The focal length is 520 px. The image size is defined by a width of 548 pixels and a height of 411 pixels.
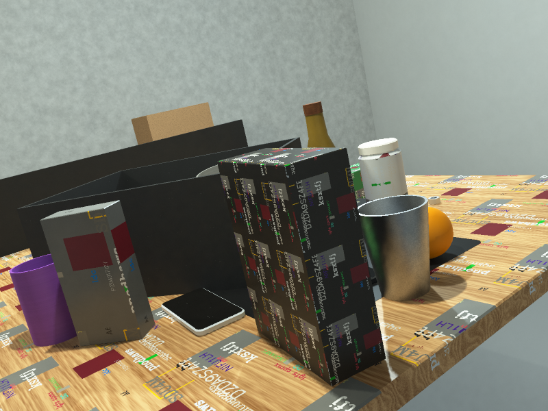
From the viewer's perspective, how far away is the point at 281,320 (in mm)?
526

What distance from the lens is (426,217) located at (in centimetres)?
58.3

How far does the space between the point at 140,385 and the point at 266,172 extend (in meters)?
0.268

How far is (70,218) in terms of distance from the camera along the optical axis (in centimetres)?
62.7

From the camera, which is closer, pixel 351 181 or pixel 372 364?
pixel 351 181

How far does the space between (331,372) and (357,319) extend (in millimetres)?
52

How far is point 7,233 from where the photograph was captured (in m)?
1.360

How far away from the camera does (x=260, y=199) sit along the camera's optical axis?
1.586ft

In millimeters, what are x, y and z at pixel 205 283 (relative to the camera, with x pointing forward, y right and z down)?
(766, -102, 116)

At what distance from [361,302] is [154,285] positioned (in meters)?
0.418

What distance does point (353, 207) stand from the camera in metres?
0.453

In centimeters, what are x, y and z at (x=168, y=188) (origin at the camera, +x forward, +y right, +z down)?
(74.0, -15.0, -2.4)

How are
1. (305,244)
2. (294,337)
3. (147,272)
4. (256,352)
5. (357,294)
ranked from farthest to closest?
1. (147,272)
2. (256,352)
3. (294,337)
4. (357,294)
5. (305,244)

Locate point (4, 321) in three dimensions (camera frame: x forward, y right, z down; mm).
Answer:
(837, -435, 187)

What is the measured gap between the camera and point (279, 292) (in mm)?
509

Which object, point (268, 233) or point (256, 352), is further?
point (256, 352)

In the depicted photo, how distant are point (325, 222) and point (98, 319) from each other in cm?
36.5

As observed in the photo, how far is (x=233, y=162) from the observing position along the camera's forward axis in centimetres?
51.8

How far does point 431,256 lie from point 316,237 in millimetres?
304

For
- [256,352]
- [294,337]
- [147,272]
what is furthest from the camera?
[147,272]

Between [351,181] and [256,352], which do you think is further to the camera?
[256,352]

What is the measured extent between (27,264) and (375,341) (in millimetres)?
513

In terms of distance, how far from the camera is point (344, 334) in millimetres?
463
